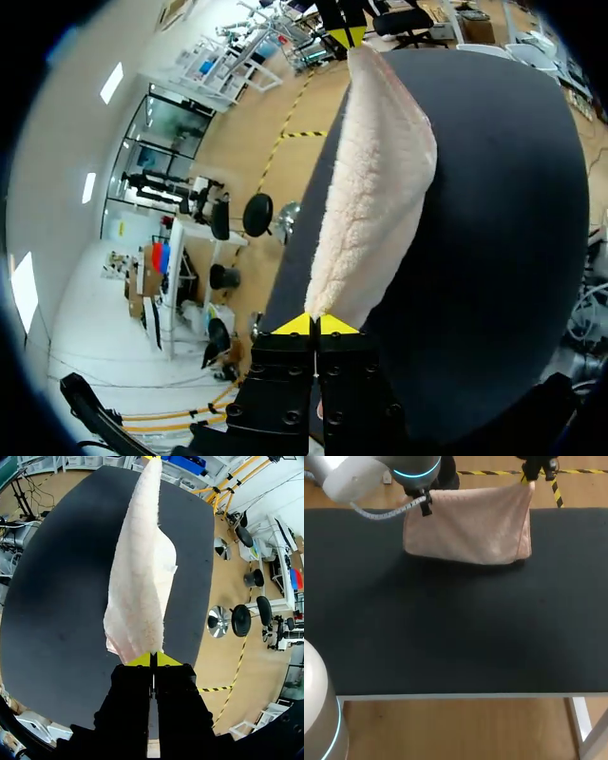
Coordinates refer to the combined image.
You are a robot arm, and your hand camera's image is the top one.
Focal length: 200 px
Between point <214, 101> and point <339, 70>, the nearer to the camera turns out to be point <339, 70>.
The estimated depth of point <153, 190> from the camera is 2.0 m.
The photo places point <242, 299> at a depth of 1.8 m.
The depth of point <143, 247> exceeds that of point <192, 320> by 1.5 m.
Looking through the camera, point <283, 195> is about 1.7 m away.
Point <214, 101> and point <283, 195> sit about 3.0 m from each other.
